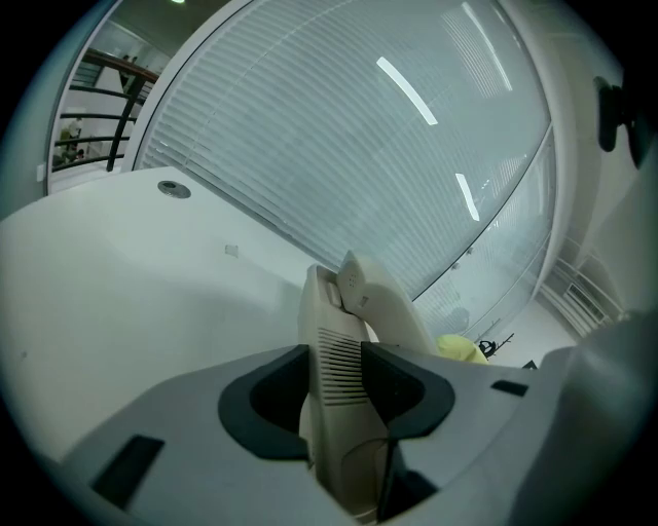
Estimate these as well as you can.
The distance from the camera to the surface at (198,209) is 21.2cm.
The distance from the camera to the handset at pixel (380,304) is 11.8cm.
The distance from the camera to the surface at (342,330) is 11.3cm.
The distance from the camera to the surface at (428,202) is 40.0cm.
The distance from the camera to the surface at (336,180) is 33.8cm.
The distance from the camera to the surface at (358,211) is 38.9cm.
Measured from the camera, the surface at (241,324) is 14.4cm away.
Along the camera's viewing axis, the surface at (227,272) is 17.9cm out.
